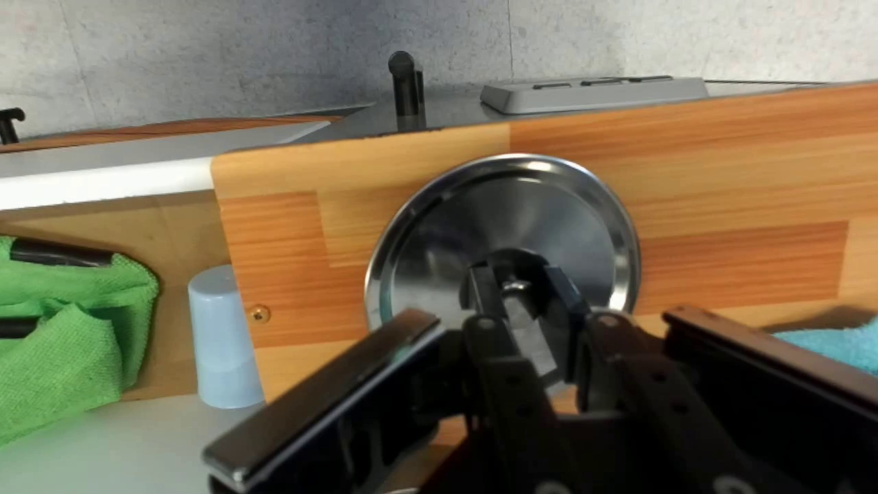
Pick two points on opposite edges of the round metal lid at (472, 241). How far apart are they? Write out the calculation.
Physical span ≈ 9.0 cm
Opposite edges: (374, 251), (633, 226)
Span in the image = √((633 - 374)² + (251 - 226)²) = 260 px
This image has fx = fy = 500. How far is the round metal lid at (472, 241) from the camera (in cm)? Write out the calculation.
Distance from the camera = focal length · physical span / span in the image = 500 · 9.0 / 260 = 17.3 cm
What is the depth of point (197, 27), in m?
0.710
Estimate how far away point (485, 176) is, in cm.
17.1
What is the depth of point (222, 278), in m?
0.263
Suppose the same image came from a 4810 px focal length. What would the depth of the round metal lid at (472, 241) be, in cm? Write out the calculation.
Distance from the camera = focal length · physical span / span in the image = 4810 · 9.0 / 260 = 166.5 cm
